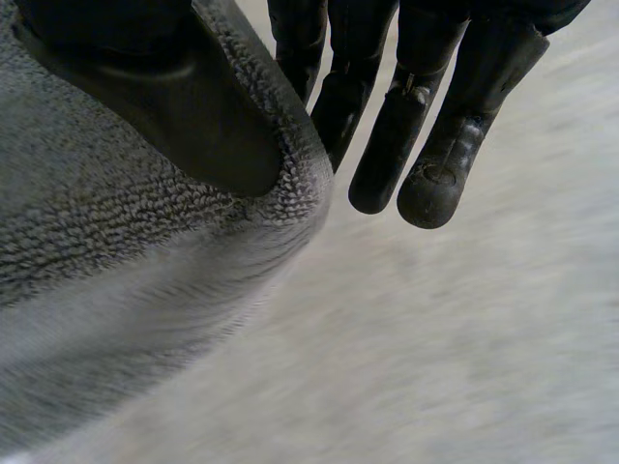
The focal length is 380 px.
Query: What distance separates point (527, 106) from point (349, 296)?
1: 752 millimetres 2: 90 millimetres 3: 183 millimetres 4: 370 millimetres
Result: 4
Query: Report the depth value at point (527, 106).
1: 539 millimetres 2: 278 millimetres
Result: 1
Query: What's the camera depth reading for point (528, 302)?
1: 2231 millimetres 2: 534 millimetres 3: 1091 millimetres 4: 261 millimetres
Result: 2
Query: How far from the camera would you say point (349, 296) is?
1: 1545 millimetres 2: 902 millimetres 3: 526 millimetres
Result: 3
Query: depth of point (177, 431)
1: 1003 millimetres 2: 496 millimetres
Result: 2
Query: How far from point (307, 356) is point (528, 302)?
1: 493 millimetres 2: 321 millimetres
Result: 2
Query: Checking: how far is point (499, 313) from my camera right now?
1: 261 millimetres 2: 533 millimetres
Result: 2
Query: What's the depth of point (307, 356) in this frame?
1: 1407 millimetres 2: 516 millimetres 3: 313 millimetres 4: 852 millimetres
Result: 2
